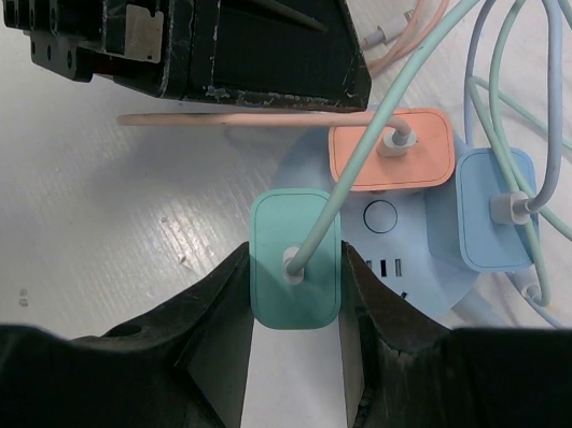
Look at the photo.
Calculate the distance from the surface at column 489, row 15 to the surface at column 165, row 34.
Options: 13 inches | 23 inches | 8 inches | 39 inches
=> 8 inches
What's the camera depth reading for the surface at column 489, row 15?
Options: 8 inches | 4 inches
=> 8 inches
Depth to the surface at column 378, row 151, please.
Options: 3 inches | 6 inches
=> 6 inches
I want to know how far the surface at column 359, row 31 is from the camera.
Options: 17 inches | 8 inches
=> 8 inches
How far does the surface at column 165, row 34 lie from the point of view of this shot?
Options: 3 inches | 6 inches | 2 inches
=> 3 inches
I'd like to know which is nearer the camera: the surface at column 296, row 67 or the surface at column 140, row 360.
Options: the surface at column 296, row 67 | the surface at column 140, row 360
=> the surface at column 140, row 360
distance from camera to the surface at column 541, row 264?
Options: 5 inches | 12 inches
=> 5 inches
